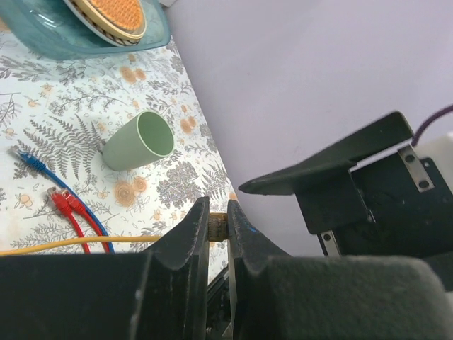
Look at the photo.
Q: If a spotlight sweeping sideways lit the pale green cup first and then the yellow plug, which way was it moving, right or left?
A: right
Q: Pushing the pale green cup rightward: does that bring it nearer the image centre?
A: yes
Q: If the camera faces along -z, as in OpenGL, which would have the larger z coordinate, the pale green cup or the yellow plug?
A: the yellow plug
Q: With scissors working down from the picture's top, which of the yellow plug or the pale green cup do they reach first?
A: the pale green cup
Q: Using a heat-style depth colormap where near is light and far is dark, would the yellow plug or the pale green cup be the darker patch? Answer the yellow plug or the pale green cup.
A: the pale green cup
